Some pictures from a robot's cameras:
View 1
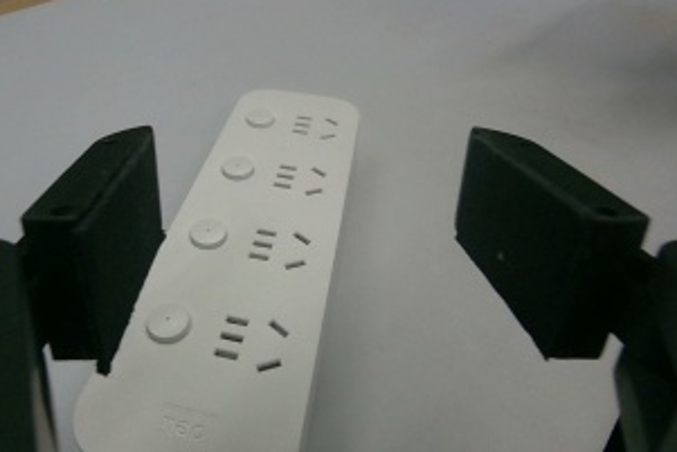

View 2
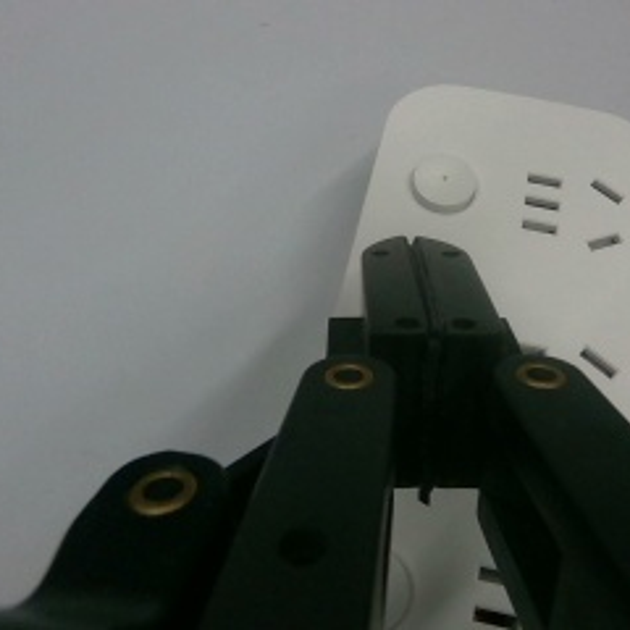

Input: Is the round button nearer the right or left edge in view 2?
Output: right
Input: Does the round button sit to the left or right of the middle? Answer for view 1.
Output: left
